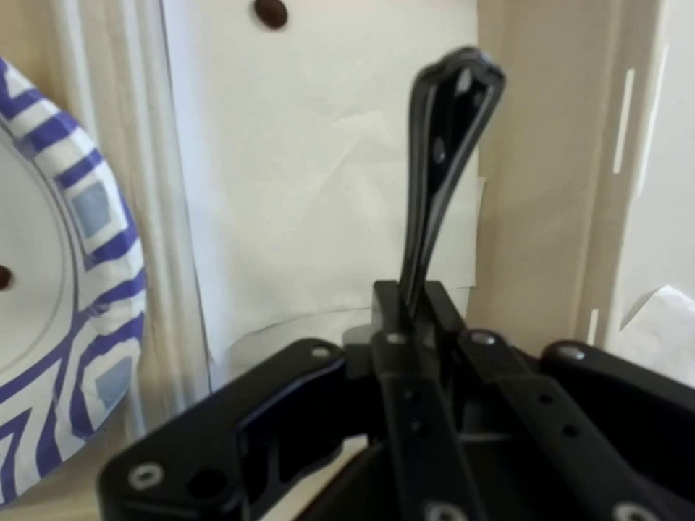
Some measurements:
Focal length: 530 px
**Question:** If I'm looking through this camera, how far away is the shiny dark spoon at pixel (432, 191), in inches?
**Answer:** 5.6 in

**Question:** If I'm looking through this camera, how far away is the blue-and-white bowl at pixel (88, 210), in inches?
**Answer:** 5.2 in

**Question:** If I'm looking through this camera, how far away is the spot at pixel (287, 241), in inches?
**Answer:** 7.8 in

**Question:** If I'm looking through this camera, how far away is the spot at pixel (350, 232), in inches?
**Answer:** 8.1 in

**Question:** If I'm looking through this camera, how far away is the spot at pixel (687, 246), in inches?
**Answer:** 10.7 in

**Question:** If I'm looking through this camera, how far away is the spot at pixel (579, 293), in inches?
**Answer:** 8.2 in

